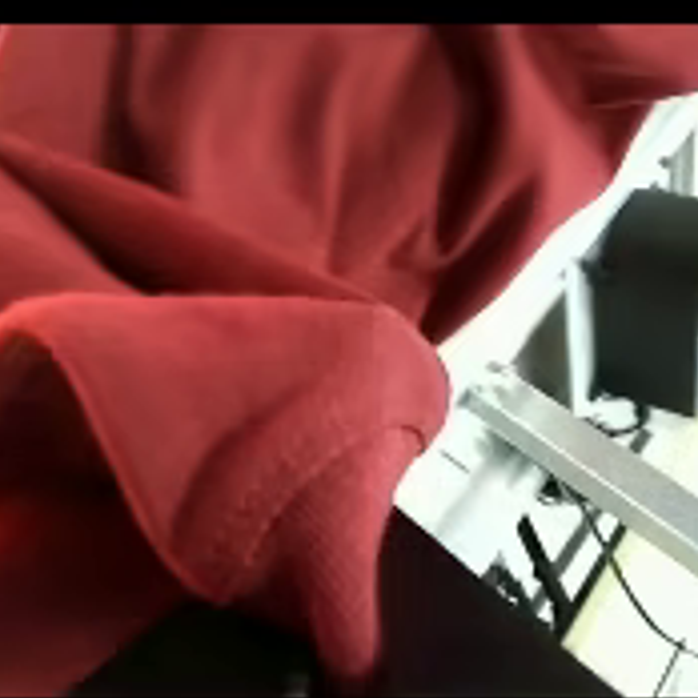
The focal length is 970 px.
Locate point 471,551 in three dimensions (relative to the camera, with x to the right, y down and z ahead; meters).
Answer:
(0.074, 0.123, 0.581)

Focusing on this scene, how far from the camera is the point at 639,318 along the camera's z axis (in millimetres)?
603

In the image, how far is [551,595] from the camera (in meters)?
0.730

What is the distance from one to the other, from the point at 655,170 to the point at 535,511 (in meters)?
0.245

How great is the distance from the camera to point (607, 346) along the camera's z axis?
63.2 centimetres

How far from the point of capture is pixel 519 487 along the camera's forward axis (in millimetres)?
615

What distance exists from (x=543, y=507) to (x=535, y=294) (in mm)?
179

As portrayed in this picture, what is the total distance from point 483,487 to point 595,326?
13.2cm

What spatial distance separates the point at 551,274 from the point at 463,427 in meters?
0.107

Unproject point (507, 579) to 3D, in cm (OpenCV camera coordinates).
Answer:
(10.7, 15.6, 64.9)

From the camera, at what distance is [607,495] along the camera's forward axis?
44.0 cm

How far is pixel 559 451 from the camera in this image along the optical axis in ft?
1.511

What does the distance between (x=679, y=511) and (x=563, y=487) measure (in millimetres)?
235

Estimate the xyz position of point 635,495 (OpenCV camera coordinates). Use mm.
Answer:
(129, 66, 434)

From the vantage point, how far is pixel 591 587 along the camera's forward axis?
30.30 inches

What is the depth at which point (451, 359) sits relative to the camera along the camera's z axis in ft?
1.619

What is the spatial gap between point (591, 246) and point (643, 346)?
76mm

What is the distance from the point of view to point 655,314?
0.594 m
